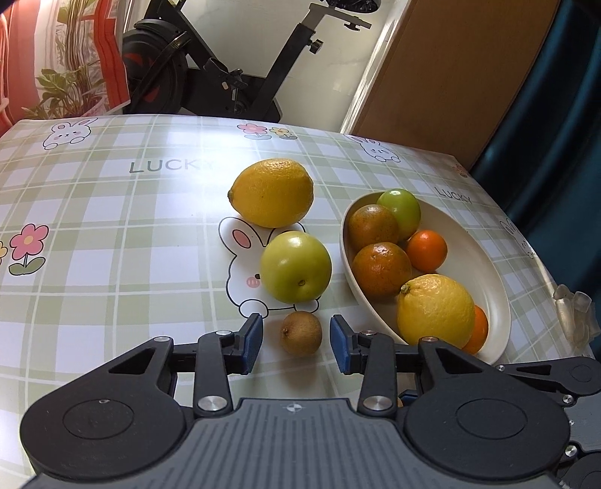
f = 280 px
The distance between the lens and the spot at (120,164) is 23.0 cm.
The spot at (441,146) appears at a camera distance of 56.7 cm.
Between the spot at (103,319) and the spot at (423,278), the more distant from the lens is the spot at (423,278).
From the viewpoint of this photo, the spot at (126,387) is 5.9 cm away.
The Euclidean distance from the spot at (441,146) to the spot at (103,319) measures 69.5 cm.
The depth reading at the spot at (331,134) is 40.5 cm.
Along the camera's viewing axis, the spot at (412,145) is 58.6 cm out.
